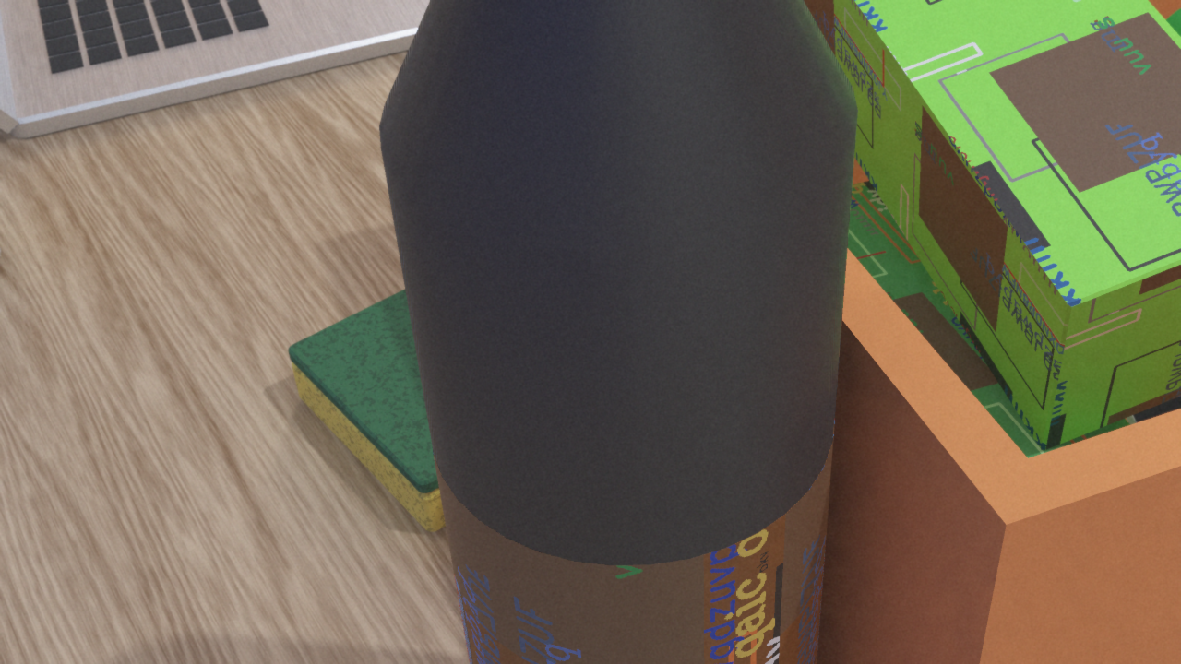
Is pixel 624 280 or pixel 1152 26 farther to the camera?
pixel 1152 26

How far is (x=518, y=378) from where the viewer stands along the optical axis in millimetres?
262

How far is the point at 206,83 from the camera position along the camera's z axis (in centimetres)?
72.9

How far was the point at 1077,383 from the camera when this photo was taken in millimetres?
390

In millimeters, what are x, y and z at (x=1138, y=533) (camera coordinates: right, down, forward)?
(108, 40, 290)

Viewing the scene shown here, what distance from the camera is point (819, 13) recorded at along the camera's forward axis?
465 millimetres

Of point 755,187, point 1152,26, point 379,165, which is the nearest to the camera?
point 755,187

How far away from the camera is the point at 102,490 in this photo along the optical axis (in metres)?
0.530

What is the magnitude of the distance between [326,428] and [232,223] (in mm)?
146

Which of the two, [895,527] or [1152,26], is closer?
[895,527]

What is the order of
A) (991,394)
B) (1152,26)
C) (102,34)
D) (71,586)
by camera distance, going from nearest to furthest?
(1152,26), (991,394), (71,586), (102,34)

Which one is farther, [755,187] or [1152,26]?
[1152,26]

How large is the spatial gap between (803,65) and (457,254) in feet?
0.220

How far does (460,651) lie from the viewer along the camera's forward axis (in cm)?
46.7

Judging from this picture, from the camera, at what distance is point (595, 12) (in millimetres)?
230

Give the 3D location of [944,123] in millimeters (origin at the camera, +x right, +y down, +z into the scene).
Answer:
(95, -56, 396)

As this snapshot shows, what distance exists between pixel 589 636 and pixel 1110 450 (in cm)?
11.1

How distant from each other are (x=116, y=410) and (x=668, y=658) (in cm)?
32.4

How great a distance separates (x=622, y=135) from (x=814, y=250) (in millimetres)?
45

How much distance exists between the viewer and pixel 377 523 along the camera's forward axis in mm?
511

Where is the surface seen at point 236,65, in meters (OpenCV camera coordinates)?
(-0.177, -0.133, 0.735)

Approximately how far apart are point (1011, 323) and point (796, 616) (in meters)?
0.122

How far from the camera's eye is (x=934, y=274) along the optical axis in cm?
45.1
